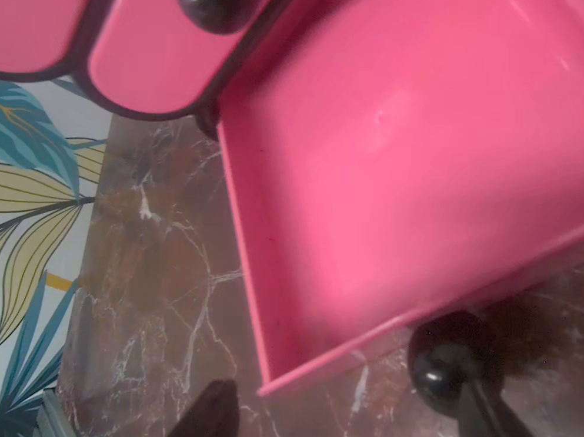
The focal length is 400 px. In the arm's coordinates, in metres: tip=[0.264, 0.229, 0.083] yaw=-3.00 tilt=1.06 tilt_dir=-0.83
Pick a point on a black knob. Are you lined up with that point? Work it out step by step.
Black knob: at (438, 369)
Going straight down, the gripper lands at: (436, 385)
Offset right in the picture ≈ 0.001 m
Offset up in the picture ≈ 0.005 m
Picture right, in the arm's axes = (cos(yaw), sin(yaw)) = (cos(-3.00), sin(-3.00)) = (-0.990, -0.141)
Picture up, in the arm's axes = (-sin(yaw), cos(yaw)) = (0.141, -0.990)
Move = offset right × picture right + offset up × picture up = 0.001 × (-0.990, -0.141) + 0.005 × (0.141, -0.990) = (0.000, -0.005) m
Target = tip + move = (0.264, 0.229) + (0.000, -0.005) = (0.264, 0.224) m
Length of the move = √(0.000² + (-0.005)²) = 0.005 m
Lined up (within 0.02 m)? 0.005 < 0.02, so yes
